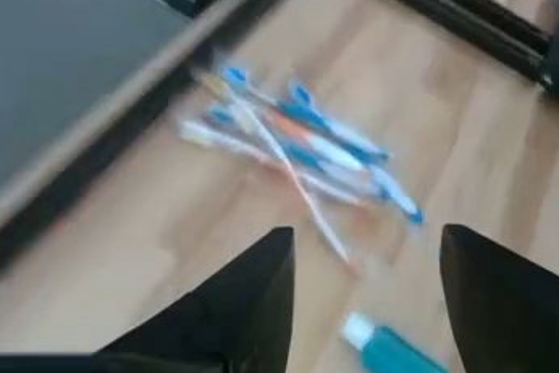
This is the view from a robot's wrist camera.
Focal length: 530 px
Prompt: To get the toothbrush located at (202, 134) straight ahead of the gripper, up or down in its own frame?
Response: The gripper should go down.

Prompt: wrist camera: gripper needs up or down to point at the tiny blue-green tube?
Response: In the picture, down.

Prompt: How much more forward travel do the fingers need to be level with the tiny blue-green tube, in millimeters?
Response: Close to 220mm.

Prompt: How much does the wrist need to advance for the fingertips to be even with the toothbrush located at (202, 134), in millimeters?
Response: Around 351mm to go.

